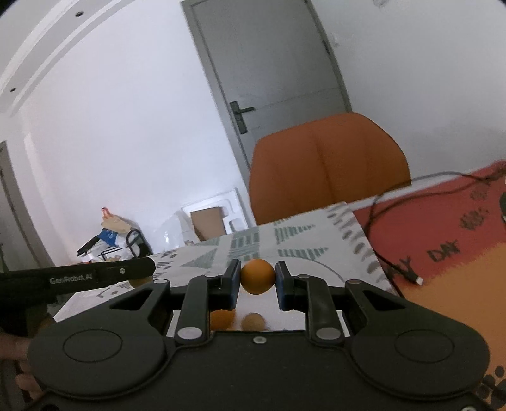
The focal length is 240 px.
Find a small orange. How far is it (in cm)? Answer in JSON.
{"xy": [257, 273], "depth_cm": 11.9}
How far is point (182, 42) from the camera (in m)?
1.321
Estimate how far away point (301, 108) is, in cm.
147.5
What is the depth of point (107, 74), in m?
1.391
